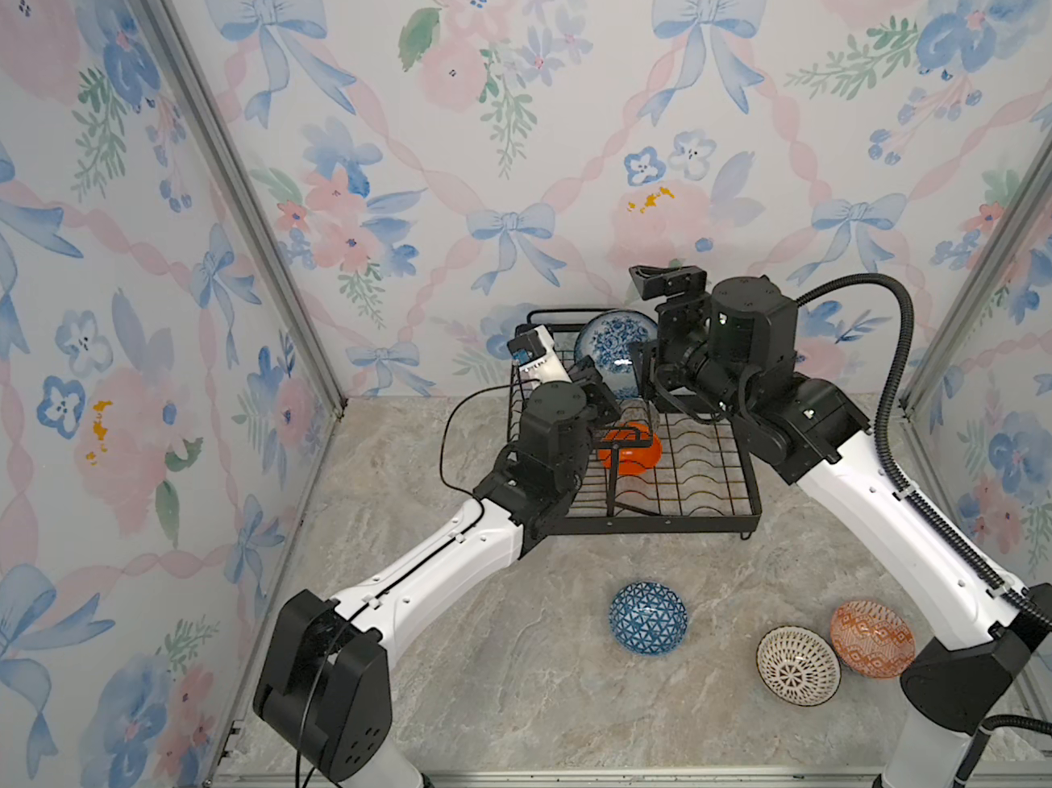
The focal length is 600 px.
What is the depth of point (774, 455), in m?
0.499
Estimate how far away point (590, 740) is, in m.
0.824
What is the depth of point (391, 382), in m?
1.231
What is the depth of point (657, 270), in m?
0.630
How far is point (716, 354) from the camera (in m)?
0.523
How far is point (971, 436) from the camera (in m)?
1.077
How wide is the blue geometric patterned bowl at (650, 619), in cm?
11.8
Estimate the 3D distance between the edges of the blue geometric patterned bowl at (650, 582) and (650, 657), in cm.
10.9
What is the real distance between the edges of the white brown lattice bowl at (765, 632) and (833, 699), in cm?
12.1
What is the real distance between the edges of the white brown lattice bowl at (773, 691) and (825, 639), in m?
0.104
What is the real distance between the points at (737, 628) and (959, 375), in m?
0.645
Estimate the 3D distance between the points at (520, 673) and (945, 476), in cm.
88.6
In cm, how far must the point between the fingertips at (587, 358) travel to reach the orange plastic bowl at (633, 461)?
34.1
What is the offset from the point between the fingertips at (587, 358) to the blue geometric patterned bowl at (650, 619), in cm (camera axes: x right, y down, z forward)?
9.6, 37.4, 14.2
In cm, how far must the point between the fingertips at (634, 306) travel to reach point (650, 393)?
10.4
